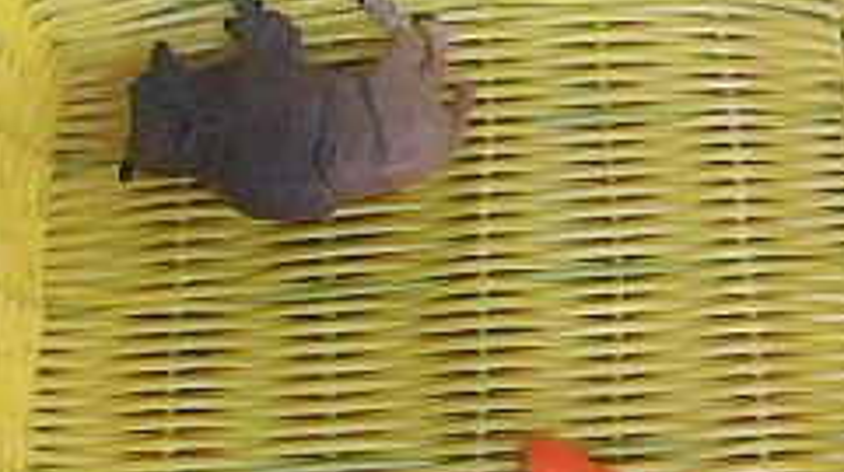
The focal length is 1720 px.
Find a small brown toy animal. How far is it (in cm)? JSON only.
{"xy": [285, 134], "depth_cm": 43.4}
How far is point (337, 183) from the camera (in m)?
0.435
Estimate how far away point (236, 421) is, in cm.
42.7
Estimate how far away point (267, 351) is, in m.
0.434
